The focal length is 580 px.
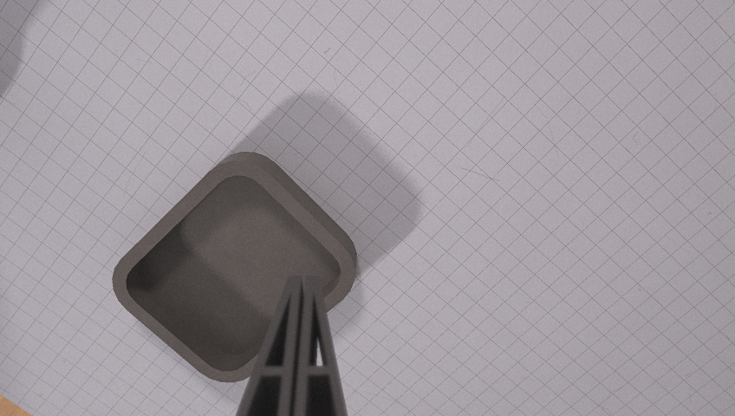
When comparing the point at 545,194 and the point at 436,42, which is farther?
the point at 545,194

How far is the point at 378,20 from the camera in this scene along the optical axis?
0.973ft

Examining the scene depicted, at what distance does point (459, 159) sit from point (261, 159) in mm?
108

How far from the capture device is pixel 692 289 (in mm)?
339

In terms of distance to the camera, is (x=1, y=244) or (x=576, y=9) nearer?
(x=576, y=9)

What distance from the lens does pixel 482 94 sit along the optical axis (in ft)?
1.007

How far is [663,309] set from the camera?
34.4 cm

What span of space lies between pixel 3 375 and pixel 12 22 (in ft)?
0.733

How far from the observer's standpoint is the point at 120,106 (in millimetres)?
316

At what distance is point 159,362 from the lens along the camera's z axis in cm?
36.8

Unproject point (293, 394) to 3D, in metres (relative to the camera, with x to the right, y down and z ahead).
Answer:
(-0.013, 0.033, 0.102)

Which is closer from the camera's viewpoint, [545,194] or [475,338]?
[545,194]

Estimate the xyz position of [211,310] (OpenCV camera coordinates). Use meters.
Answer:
(-0.094, 0.062, 0.351)

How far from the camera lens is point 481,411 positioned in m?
0.372

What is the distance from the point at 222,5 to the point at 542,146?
0.602 feet

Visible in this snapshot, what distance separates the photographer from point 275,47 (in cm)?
30.3

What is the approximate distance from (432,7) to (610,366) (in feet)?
0.785
